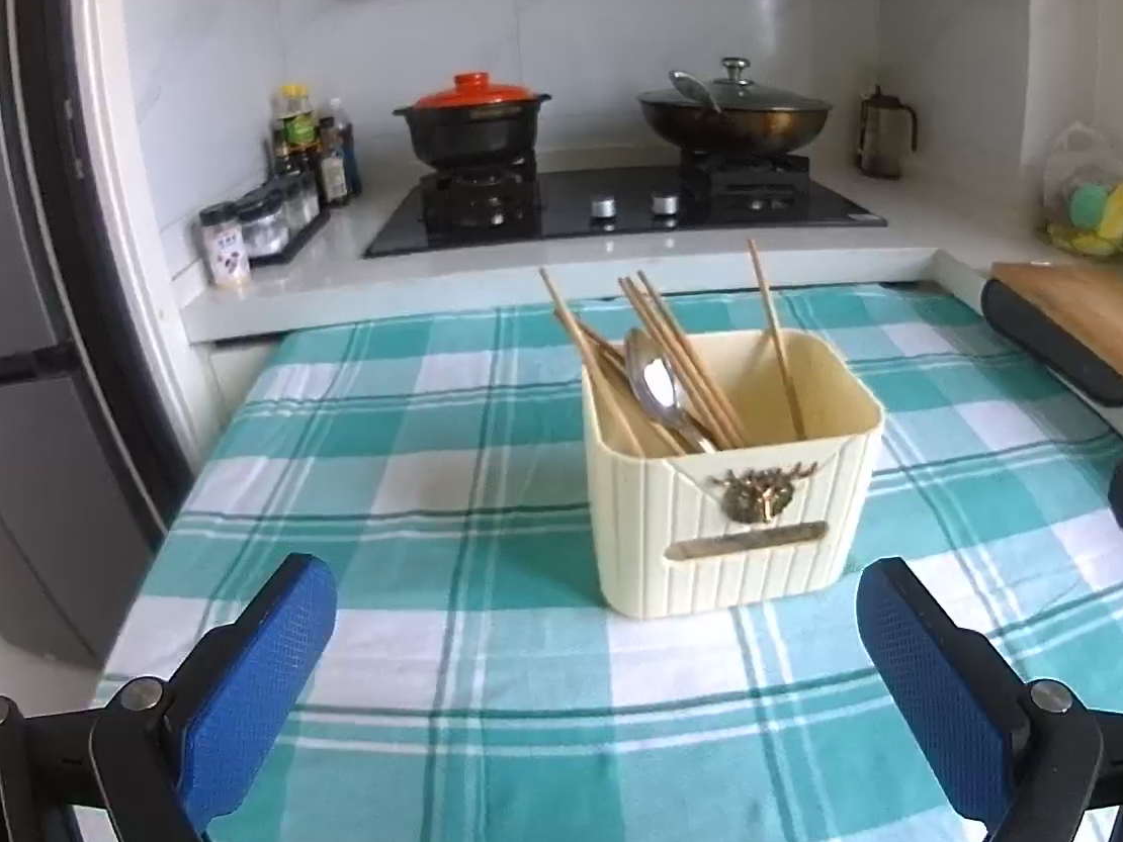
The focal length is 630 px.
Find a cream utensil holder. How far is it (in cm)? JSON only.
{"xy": [674, 546], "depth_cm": 33.2}
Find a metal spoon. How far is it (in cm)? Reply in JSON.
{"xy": [651, 377], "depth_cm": 37.5}
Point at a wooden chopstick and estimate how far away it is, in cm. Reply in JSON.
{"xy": [775, 328], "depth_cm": 40.9}
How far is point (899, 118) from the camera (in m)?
1.079
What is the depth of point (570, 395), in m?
0.589
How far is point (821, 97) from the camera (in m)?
1.194
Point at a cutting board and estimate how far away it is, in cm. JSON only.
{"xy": [1084, 304], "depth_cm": 54.9}
